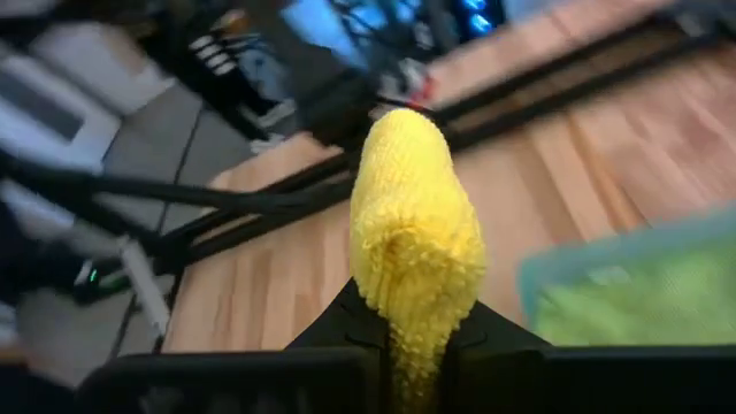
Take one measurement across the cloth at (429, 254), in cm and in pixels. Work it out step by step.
Actual size ~ 2.6 cm
Opposite edges: (355, 279), (482, 238)
Apparent size = sqrt((482 - 355)**2 + (279 - 238)**2) = 133 px
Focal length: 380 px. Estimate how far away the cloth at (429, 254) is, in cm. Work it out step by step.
Depth = focal length * actual size / apparent size = 380 * 2.6 / 133 = 7.4 cm
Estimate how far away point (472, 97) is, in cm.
44.8
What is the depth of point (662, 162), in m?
0.315
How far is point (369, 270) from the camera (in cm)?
7.1
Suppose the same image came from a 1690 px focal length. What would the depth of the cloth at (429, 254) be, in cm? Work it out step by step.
Depth = focal length * actual size / apparent size = 1690 * 2.6 / 133 = 33.0 cm
